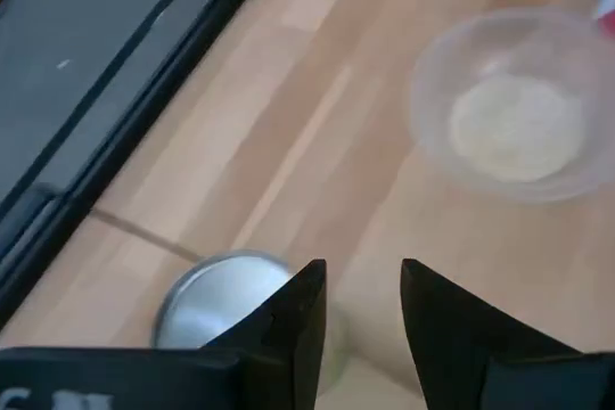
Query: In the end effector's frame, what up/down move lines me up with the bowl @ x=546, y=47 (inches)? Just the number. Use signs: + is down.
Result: -3.0
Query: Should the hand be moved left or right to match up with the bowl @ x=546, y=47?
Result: right
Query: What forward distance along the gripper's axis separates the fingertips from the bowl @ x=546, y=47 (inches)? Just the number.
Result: 8.4
